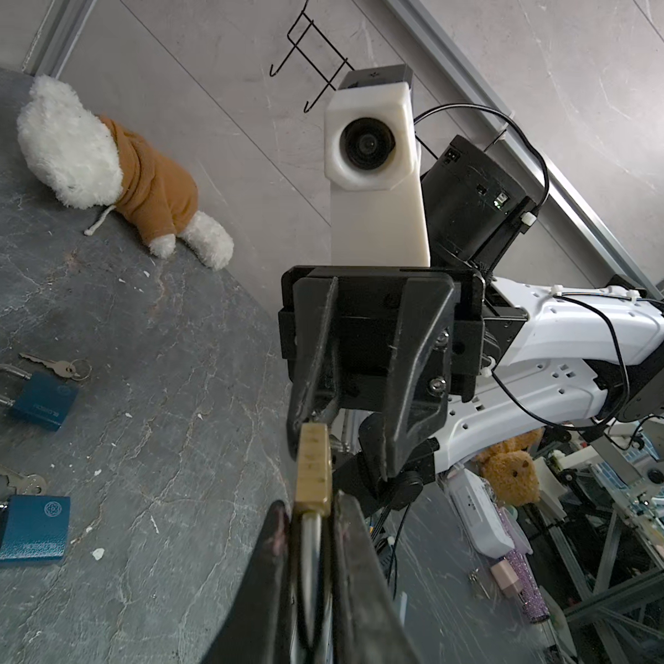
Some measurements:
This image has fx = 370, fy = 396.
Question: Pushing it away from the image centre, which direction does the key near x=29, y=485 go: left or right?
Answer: Left

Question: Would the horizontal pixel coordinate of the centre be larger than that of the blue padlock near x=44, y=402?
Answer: Yes

